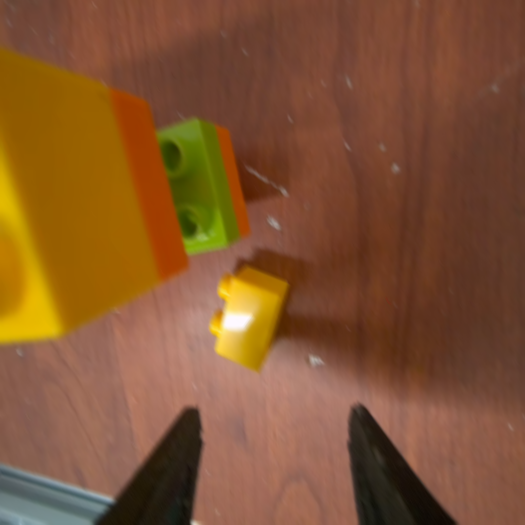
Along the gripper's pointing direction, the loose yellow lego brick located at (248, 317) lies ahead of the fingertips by 0.9 inches.
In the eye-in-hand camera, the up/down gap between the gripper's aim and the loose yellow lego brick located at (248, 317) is 0.9 inches up.
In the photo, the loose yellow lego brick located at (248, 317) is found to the left of the gripper.
